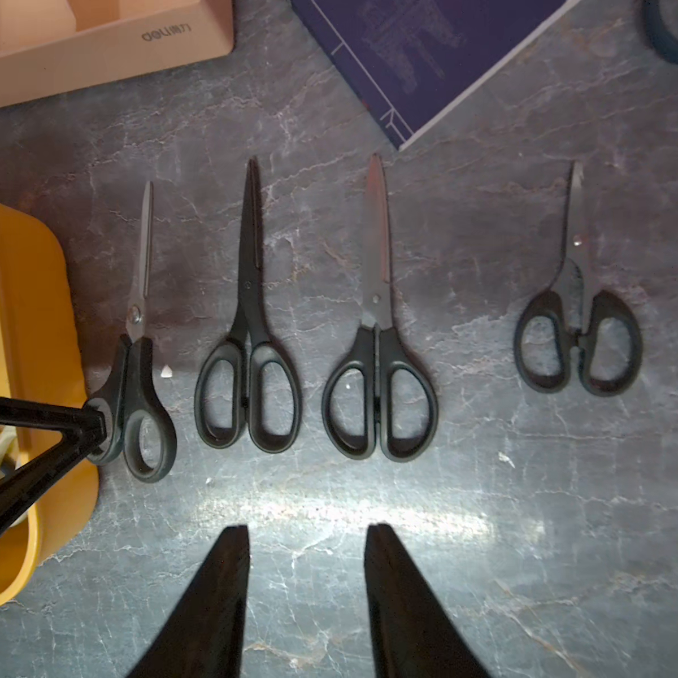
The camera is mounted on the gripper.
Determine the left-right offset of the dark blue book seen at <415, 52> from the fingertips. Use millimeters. right 63
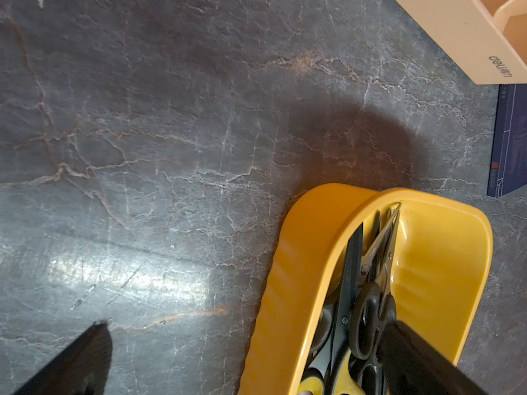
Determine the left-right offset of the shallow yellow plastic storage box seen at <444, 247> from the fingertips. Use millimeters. right 163
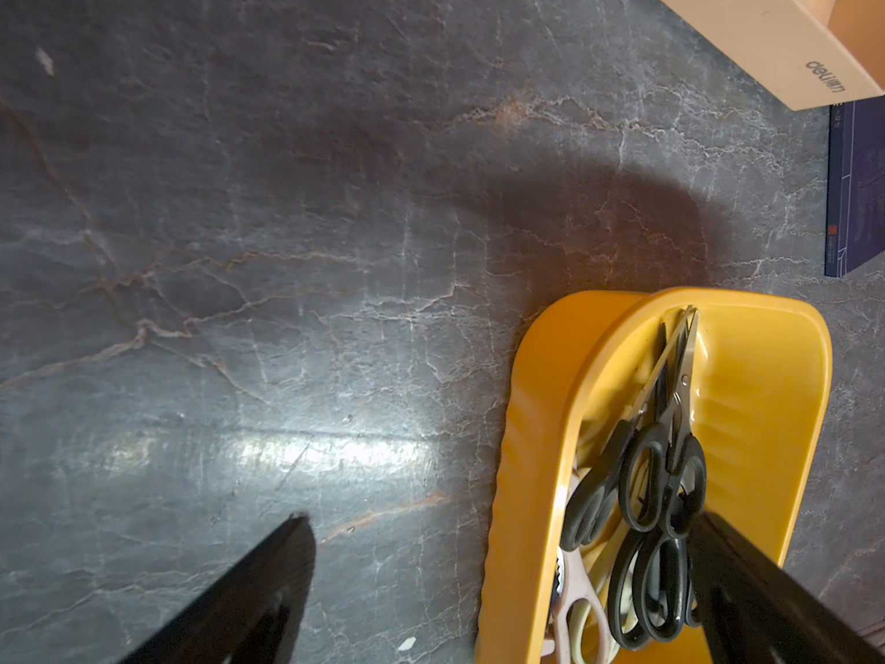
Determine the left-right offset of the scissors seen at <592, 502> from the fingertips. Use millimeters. right 46
